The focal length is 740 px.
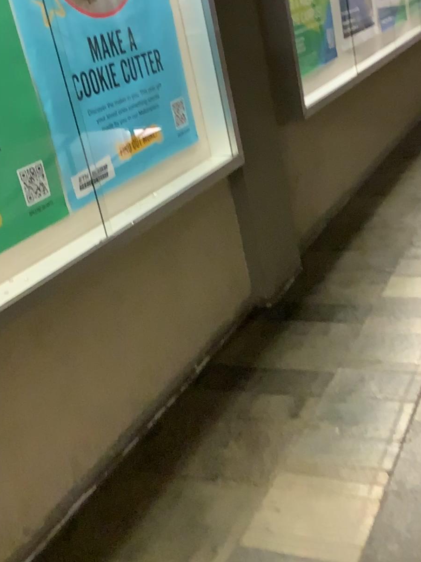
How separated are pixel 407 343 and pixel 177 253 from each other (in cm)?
96

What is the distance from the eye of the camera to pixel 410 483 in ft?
7.03

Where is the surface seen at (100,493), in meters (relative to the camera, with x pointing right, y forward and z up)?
(-0.35, 2.44, -0.68)

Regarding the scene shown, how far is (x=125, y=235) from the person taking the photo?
2455 millimetres

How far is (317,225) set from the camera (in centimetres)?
410

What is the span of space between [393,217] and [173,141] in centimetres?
183

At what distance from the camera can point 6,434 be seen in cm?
210

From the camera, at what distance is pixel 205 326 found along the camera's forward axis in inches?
121

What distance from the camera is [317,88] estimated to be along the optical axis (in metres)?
4.02

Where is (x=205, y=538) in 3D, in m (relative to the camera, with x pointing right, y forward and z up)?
(-0.01, 2.11, -0.71)

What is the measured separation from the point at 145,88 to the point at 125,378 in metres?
1.02

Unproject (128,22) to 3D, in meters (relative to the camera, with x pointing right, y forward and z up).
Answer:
(-0.29, 2.54, 0.90)

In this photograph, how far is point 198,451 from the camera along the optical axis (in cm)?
251

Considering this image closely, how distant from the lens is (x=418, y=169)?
193 inches

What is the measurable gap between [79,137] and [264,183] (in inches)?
48.2

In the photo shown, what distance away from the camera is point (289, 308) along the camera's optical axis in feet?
11.1

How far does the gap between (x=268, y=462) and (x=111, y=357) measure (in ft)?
2.04
